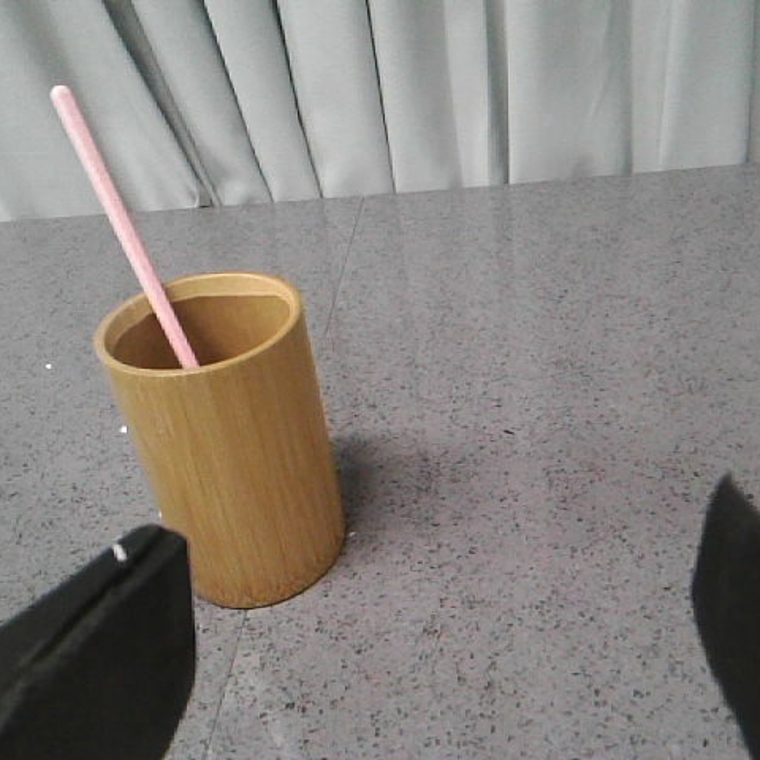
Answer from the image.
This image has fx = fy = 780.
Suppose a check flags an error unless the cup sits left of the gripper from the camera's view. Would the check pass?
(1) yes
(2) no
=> (1) yes
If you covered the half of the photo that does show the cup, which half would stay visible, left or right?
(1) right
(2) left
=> (1) right
